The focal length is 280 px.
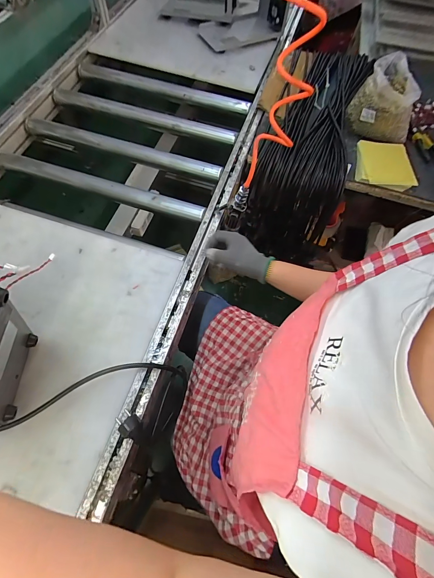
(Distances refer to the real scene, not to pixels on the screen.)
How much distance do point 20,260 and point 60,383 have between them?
28.8 cm

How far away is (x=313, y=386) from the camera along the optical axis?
0.846 feet

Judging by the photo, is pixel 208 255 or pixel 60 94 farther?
pixel 60 94

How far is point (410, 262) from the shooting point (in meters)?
0.26

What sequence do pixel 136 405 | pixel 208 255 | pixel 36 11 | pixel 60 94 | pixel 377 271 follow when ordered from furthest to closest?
pixel 36 11, pixel 60 94, pixel 208 255, pixel 136 405, pixel 377 271

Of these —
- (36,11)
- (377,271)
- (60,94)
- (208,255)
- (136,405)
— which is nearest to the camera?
(377,271)

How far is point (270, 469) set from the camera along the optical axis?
0.783 ft

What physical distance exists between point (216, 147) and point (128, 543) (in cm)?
92.6

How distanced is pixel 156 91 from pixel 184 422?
39.87 inches

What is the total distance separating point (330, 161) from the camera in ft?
2.54

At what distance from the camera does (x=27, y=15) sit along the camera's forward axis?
999 millimetres

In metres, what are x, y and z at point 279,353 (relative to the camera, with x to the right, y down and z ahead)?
(0.070, 0.072, 0.316)

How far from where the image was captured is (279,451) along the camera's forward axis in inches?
9.50

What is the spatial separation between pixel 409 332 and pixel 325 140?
2.455ft

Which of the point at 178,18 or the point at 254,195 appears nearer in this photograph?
the point at 254,195

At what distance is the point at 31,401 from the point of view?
477 millimetres

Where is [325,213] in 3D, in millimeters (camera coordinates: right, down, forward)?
(344, -239, 902)

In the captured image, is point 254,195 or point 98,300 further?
point 254,195

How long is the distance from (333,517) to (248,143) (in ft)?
2.69

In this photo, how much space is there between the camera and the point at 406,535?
14.8cm

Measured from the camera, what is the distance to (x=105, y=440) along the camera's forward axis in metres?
0.46

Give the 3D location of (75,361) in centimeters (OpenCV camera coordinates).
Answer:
(-26.4, 13.6, 51.8)

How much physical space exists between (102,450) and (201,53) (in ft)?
3.85
